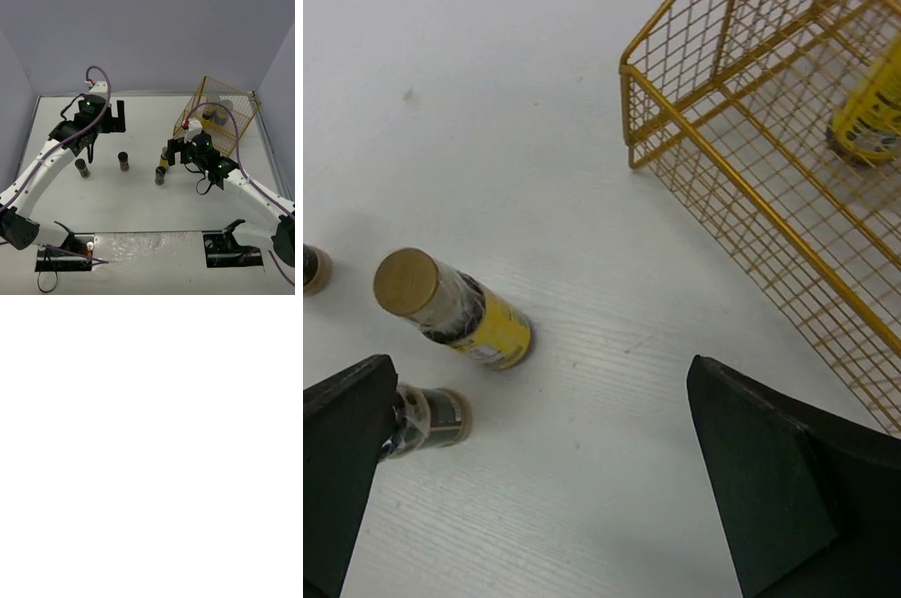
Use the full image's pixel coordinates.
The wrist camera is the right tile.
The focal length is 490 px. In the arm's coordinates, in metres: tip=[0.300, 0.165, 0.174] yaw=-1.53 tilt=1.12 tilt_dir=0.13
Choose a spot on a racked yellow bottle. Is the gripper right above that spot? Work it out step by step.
Racked yellow bottle: pixel (891, 94)
Where the gripper would land: (593, 397)
Gap right in the image ≈ 0.154 m
Gap up in the image ≈ 0.132 m
Image right, in the arm's axes = (cos(yaw), sin(yaw)) = (cos(-1.53), sin(-1.53)) = (0.041, -0.999)
Image up, in the arm's axes = (-sin(yaw), cos(yaw)) = (0.999, 0.041)
Move = gap right × image right + gap up × image up = 0.154 × (0.041, -0.999) + 0.132 × (0.999, 0.041) = (0.138, -0.148) m
Target = tip + move = (0.300, 0.165) + (0.138, -0.148) = (0.438, 0.017) m
Length of the move = √(0.138² + (-0.148)²) = 0.202 m
Lined up (within 0.02 m)? 0.202 ≥ 0.02, so no
